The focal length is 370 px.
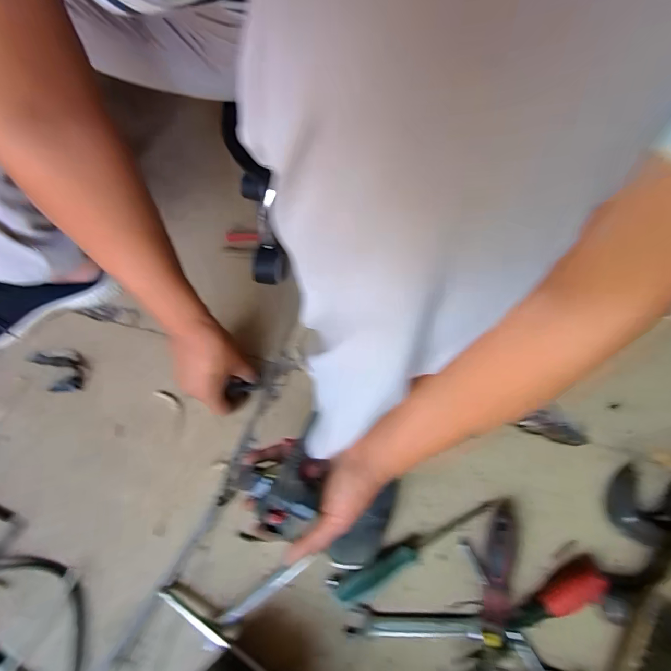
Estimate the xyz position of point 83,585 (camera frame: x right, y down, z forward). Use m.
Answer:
(-0.266, 0.264, 0.388)

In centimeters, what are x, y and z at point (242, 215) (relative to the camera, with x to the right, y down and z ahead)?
(-19.4, -25.1, 76.9)

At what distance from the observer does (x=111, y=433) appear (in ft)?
1.546

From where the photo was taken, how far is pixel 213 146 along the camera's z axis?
0.733 m

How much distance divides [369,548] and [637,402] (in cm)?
37.9

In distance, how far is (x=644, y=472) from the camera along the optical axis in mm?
421

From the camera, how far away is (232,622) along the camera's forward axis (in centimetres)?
37.8

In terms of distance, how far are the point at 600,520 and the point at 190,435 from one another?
481 mm

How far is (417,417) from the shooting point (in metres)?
0.284

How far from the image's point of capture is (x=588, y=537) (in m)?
0.394

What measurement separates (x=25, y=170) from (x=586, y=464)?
1.984 ft

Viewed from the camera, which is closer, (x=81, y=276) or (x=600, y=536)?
(x=600, y=536)

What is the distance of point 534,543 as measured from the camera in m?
0.391

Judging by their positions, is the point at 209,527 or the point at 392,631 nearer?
the point at 392,631

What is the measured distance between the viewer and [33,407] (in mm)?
488

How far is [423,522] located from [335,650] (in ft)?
0.487

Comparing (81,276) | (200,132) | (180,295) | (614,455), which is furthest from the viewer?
(200,132)

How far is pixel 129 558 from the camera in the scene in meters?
0.396

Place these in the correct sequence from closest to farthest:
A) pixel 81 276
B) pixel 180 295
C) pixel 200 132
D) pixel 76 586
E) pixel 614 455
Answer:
pixel 180 295, pixel 76 586, pixel 614 455, pixel 81 276, pixel 200 132

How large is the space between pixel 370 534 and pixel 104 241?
1.204 feet

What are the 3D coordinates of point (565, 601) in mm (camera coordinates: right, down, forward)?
(221, 255, 352)

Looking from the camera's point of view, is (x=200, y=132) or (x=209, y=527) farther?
(x=200, y=132)

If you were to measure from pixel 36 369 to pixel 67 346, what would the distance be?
1.88 inches
